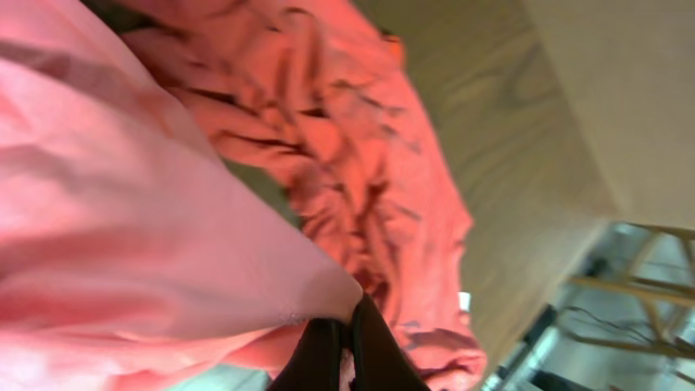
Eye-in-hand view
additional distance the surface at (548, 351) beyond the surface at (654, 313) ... 0.227 metres.
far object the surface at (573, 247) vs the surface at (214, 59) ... The surface at (573, 247).
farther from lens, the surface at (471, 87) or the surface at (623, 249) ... The surface at (623, 249).
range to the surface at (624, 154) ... 0.442 metres.
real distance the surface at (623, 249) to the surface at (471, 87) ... 1.741 metres.
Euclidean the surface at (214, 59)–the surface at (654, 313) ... 1.823 metres.
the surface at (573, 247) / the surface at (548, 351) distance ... 1.468 metres.
